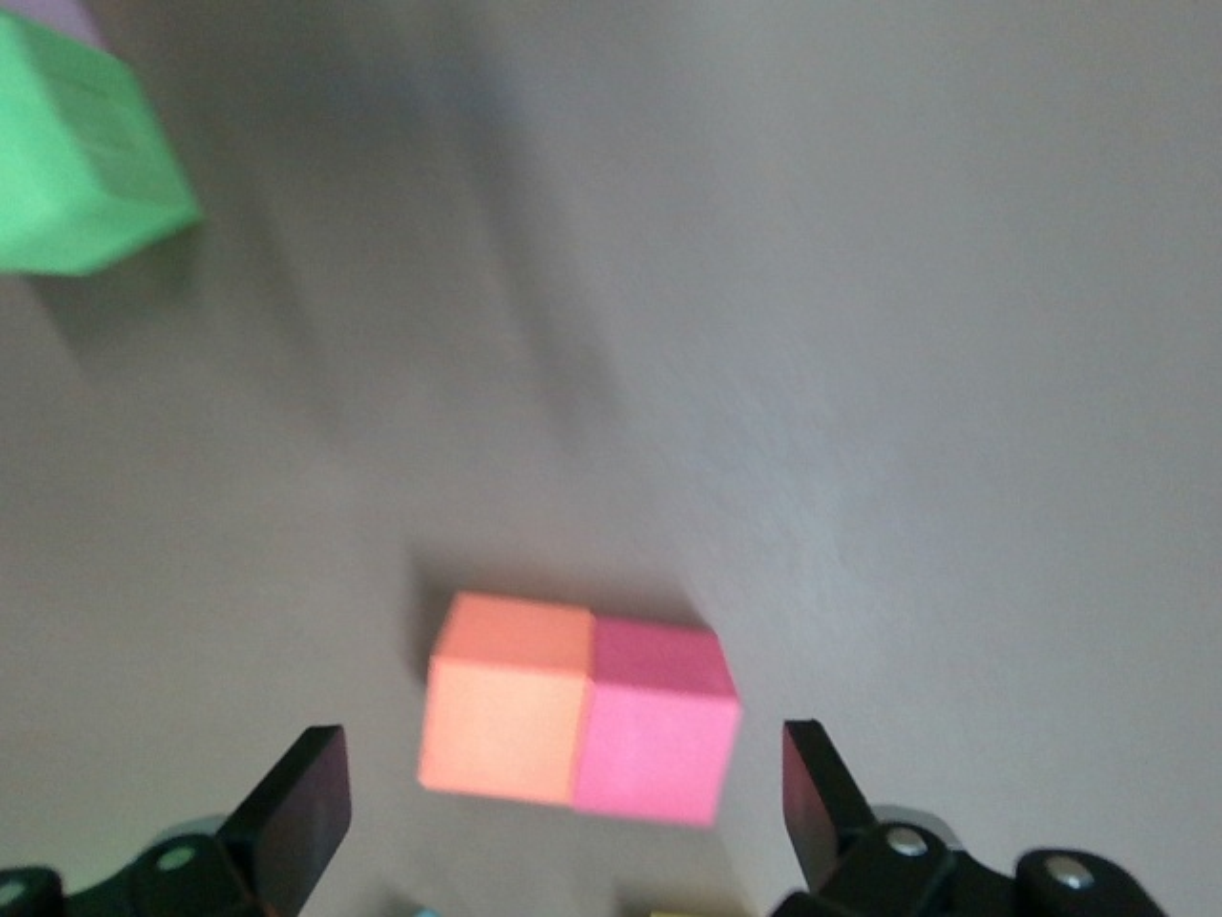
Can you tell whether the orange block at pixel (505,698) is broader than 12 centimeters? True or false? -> false
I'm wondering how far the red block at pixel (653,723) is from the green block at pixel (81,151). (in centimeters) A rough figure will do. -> 29 centimeters
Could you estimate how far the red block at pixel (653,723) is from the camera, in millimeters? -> 294 millimeters
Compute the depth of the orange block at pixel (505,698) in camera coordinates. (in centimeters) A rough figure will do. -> 29 centimeters
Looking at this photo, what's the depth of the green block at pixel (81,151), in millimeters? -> 241 millimeters
